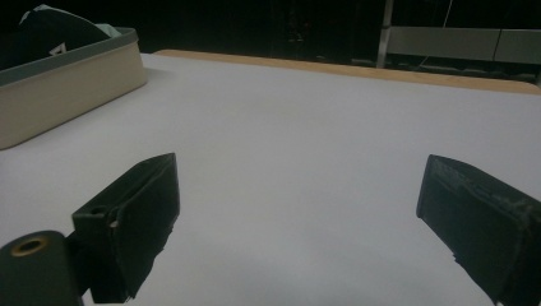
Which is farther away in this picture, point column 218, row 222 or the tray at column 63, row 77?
the tray at column 63, row 77
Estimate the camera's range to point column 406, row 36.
152.2 centimeters
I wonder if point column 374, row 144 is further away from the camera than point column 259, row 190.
yes
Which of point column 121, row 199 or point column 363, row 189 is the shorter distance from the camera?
point column 121, row 199
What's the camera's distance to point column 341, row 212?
22.4 centimeters
